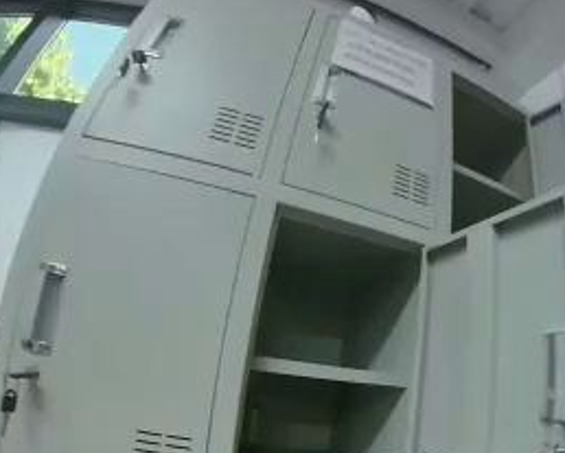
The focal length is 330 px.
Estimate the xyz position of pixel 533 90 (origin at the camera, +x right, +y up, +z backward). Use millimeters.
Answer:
(1386, 876, -1566)

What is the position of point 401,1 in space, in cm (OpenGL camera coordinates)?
(48.1, 106.2, -136.4)

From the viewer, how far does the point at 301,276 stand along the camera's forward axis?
82.5 centimetres

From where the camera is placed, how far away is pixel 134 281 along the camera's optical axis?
40.8cm

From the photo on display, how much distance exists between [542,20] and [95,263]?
1.864 meters

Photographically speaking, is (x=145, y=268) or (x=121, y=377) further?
(x=145, y=268)

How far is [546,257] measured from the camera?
279mm

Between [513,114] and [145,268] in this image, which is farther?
[513,114]

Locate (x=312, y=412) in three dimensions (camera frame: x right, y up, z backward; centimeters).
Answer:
(5.6, -45.4, -73.0)

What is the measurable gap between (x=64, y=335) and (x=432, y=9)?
178.6 cm

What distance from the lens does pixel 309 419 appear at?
72.2cm

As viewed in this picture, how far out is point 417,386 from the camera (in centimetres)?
40.4

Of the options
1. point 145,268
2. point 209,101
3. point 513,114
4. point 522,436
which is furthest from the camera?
point 513,114

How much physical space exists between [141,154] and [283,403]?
2.010ft

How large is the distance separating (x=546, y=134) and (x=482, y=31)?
3.790 feet

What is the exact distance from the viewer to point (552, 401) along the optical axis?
8.36 inches

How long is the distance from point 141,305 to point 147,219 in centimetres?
11.0

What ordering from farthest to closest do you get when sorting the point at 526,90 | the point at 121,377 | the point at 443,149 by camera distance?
1. the point at 526,90
2. the point at 443,149
3. the point at 121,377

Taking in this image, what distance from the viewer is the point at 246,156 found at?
1.628ft

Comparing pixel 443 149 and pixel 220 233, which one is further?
pixel 443 149

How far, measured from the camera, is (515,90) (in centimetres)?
145.4

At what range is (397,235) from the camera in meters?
0.495

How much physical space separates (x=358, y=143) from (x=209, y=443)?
0.489 m
